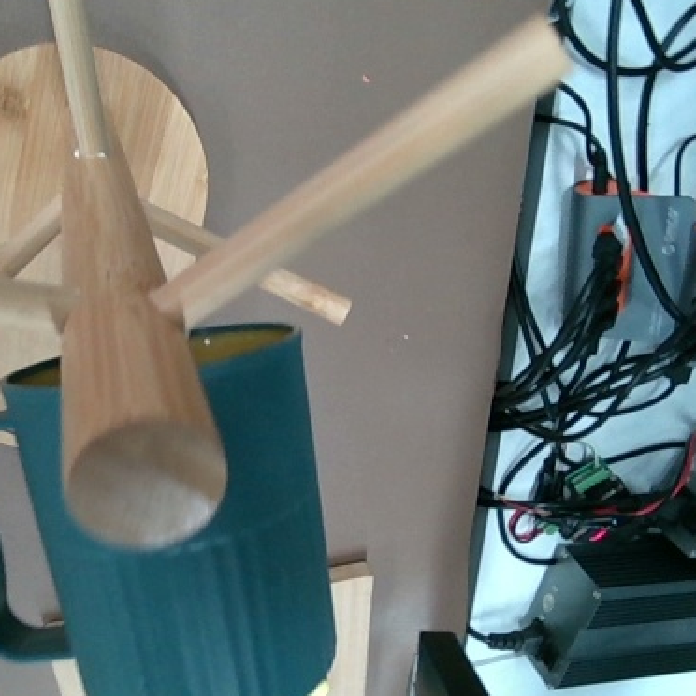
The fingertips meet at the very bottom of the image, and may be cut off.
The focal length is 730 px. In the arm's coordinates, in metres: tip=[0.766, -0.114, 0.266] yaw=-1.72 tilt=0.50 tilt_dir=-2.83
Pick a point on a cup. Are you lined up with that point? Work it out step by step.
Cup: at (206, 625)
Spot straight below the gripper: (196, 641)
Error right in the image ≈ 0.003 m
Error up in the image ≈ 0.003 m
Image right, in the arm's axes = (cos(yaw), sin(yaw)) = (cos(-1.72), sin(-1.72)) = (-0.149, -0.989)
Image up, in the arm's axes = (-sin(yaw), cos(yaw)) = (0.989, -0.149)
Move = error right × image right + error up × image up = 0.003 × (-0.149, -0.989) + 0.003 × (0.989, -0.149) = (0.003, -0.003) m
Goal = tip + move = (0.766, -0.114) + (0.003, -0.003) = (0.769, -0.117) m
Length of the move = √(0.003² + (-0.003)²) = 0.004 m
Lined up (within 0.02 m)? 0.004 < 0.02, so yes
